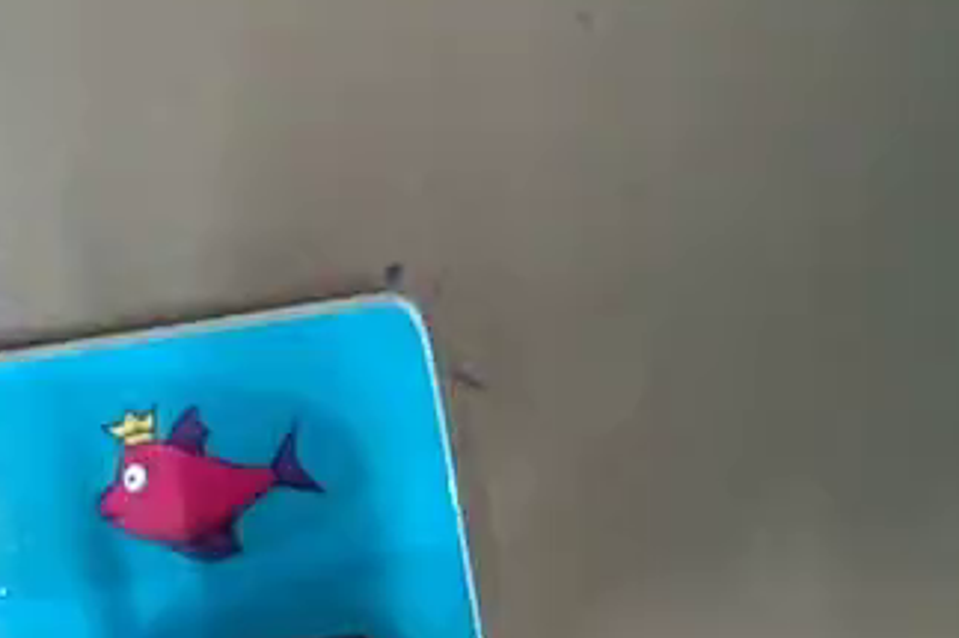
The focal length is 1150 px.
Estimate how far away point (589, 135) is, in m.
0.145
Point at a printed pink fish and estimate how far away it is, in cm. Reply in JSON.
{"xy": [197, 482], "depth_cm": 15.7}
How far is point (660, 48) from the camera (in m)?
0.141
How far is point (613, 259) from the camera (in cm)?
14.8
